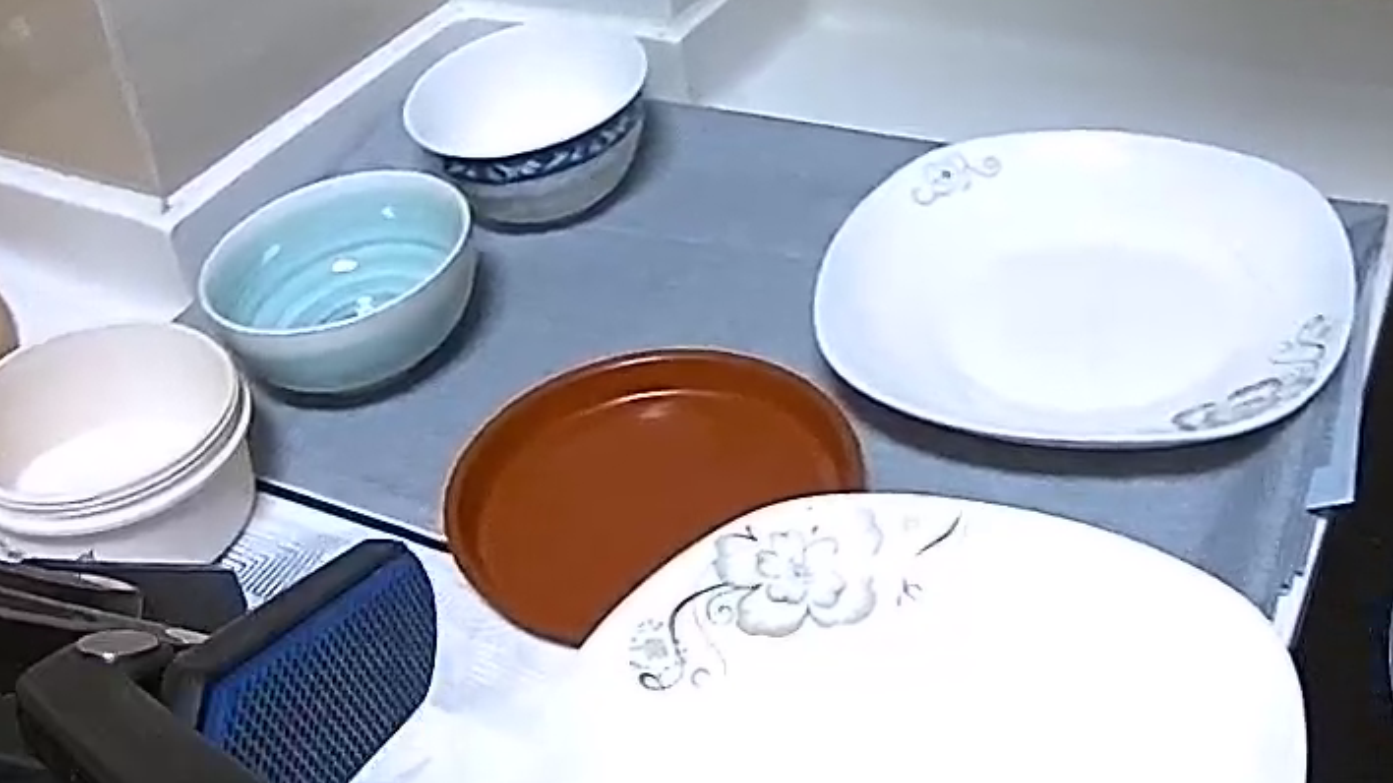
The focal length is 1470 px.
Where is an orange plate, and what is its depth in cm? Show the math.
Pixel: (616, 463)
Opposite edges: (461, 565), (806, 380)
Apparent size = √((806 - 461)² + (565 - 380)²) = 391 px
Actual size ≈ 15.0 cm
Depth = focal length × actual size / apparent size = 1470 × 15.0 / 391 = 56.4 cm
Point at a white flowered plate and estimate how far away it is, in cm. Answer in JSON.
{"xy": [880, 730], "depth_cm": 43.0}
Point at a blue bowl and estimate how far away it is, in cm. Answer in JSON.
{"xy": [321, 276], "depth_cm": 64.4}
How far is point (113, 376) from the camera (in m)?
0.557
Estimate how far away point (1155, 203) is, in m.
0.639
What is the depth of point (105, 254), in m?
0.670
